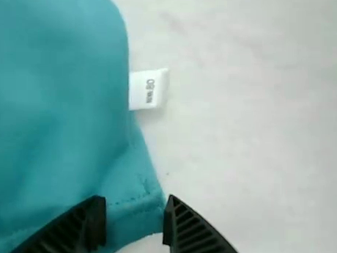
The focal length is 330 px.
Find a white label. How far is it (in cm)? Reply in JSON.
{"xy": [147, 91], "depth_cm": 12.5}
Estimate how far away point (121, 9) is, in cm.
11.7
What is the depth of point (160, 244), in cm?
15.0
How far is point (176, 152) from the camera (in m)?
0.134
